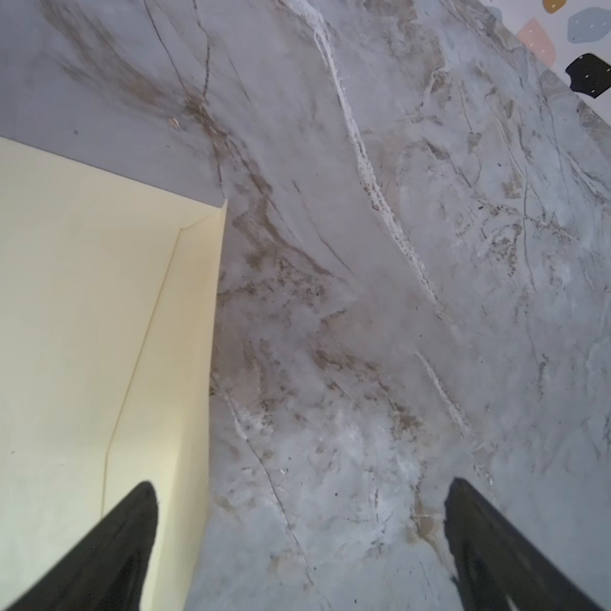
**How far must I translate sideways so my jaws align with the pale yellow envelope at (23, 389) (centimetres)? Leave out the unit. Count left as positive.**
10.6

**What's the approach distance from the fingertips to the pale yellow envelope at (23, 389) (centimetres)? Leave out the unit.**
4.3

